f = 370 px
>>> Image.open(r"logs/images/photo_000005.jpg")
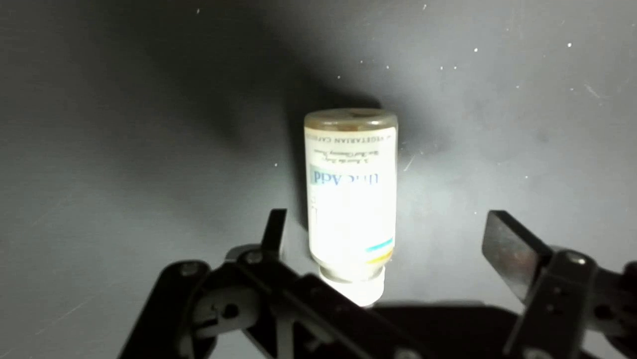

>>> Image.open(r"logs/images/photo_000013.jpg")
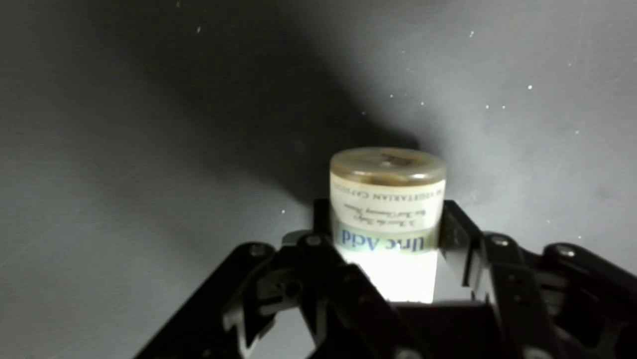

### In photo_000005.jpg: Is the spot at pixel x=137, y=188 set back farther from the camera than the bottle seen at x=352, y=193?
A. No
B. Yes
B.

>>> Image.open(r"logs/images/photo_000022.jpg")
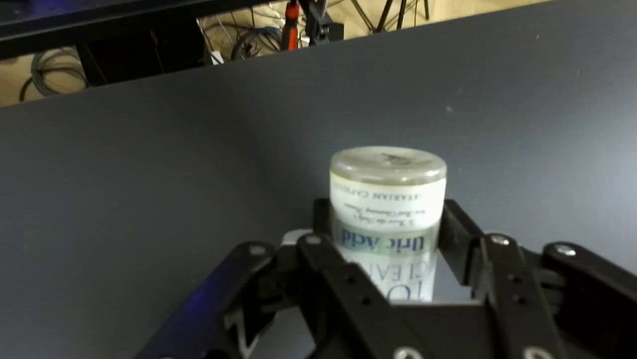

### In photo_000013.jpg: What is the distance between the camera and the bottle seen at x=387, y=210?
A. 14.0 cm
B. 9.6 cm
A.

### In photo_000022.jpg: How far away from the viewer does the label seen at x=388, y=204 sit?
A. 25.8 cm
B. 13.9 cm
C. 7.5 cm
B.

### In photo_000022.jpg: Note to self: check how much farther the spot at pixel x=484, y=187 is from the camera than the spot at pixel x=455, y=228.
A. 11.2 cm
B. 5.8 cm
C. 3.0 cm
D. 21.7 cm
D.

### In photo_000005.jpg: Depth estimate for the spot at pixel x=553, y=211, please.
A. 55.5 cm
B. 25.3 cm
B.

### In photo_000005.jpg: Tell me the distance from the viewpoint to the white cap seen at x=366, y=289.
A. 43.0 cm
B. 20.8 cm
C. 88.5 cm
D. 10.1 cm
B.

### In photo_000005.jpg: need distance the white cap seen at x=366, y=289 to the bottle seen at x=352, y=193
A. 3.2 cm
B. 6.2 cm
B.

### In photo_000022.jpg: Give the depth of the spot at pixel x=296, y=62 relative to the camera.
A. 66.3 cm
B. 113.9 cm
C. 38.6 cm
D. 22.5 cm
C.

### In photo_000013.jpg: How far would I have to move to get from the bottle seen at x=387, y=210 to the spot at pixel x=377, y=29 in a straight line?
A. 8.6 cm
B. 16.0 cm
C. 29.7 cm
A.

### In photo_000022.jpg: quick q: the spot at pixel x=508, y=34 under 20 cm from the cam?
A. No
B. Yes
A.

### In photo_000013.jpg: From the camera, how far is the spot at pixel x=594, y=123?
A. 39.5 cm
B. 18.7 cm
B.

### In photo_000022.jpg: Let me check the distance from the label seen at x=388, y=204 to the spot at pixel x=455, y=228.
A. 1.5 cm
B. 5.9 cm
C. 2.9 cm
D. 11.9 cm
C.

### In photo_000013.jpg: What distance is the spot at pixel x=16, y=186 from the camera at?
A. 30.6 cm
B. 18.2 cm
B.

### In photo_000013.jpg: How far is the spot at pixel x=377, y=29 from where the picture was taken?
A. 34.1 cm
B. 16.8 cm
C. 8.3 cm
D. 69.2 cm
B.

